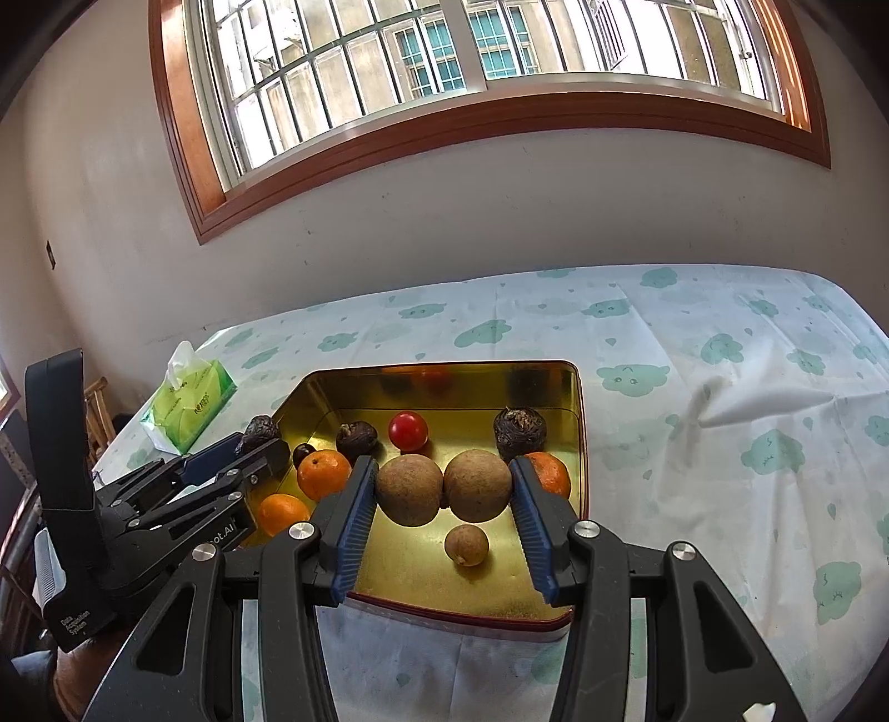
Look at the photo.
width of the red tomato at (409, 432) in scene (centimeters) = 3.1
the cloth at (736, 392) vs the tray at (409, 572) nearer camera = tray
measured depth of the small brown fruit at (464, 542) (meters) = 0.169
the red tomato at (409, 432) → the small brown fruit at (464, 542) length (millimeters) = 102
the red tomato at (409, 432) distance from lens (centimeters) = 25.0
